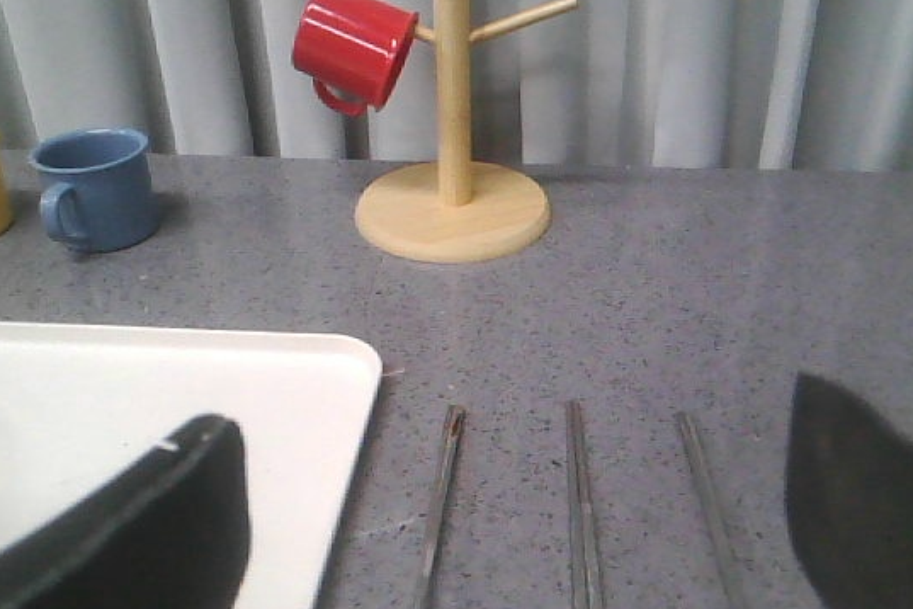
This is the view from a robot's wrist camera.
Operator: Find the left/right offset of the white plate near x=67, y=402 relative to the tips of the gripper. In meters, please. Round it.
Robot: left 0.24 m
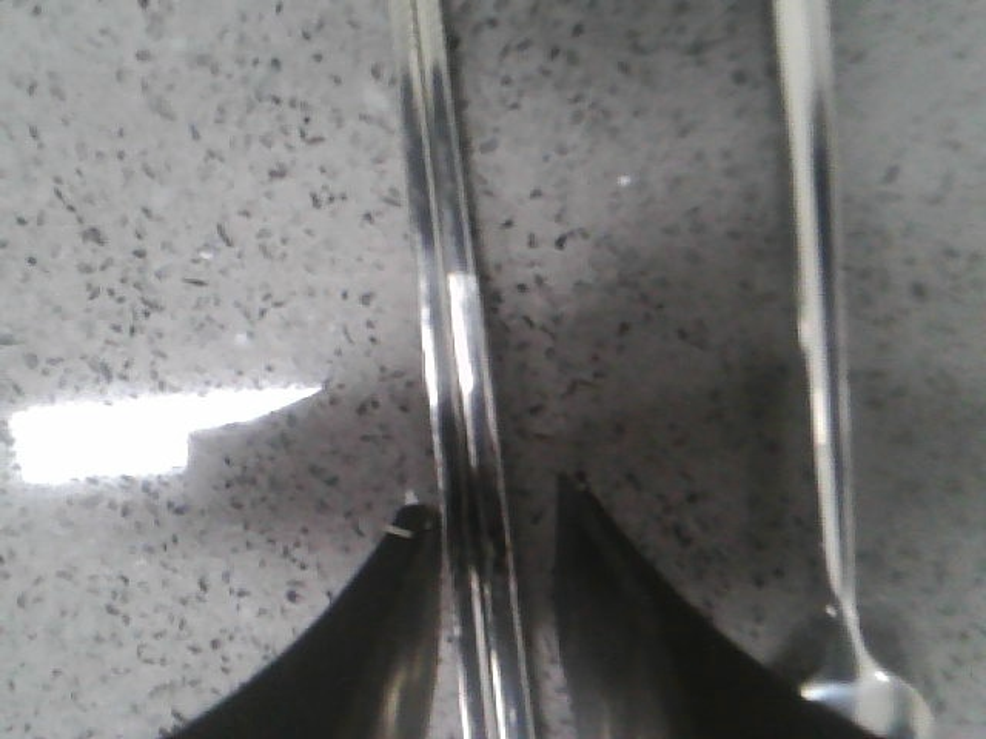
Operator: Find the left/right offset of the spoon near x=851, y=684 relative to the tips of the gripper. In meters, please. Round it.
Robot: right 0.06 m
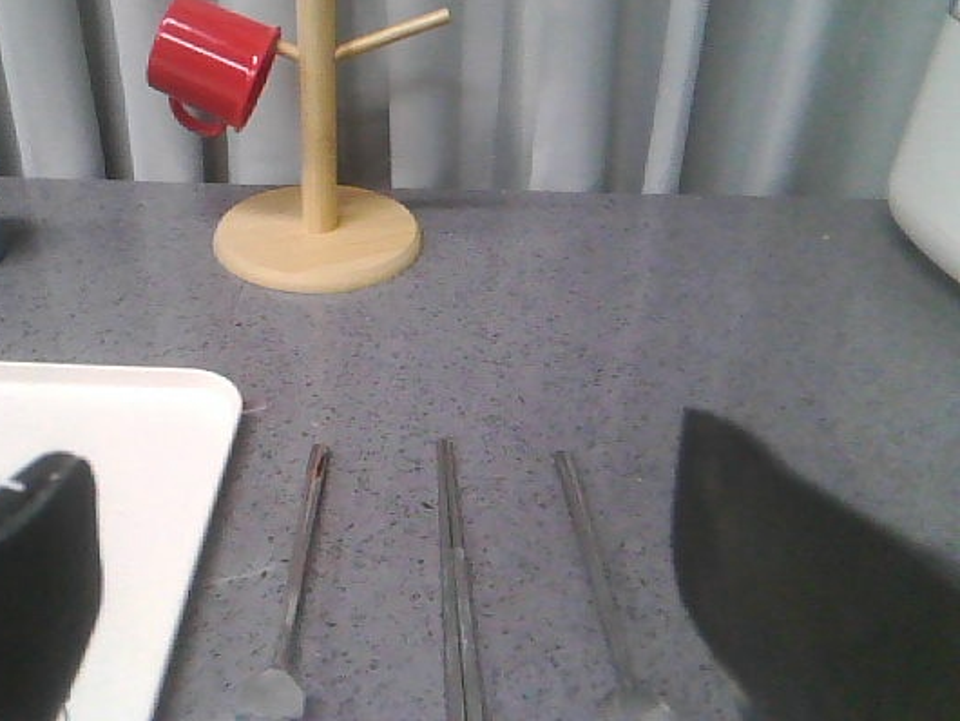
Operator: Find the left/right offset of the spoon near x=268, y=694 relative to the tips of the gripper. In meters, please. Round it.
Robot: left 0.04 m
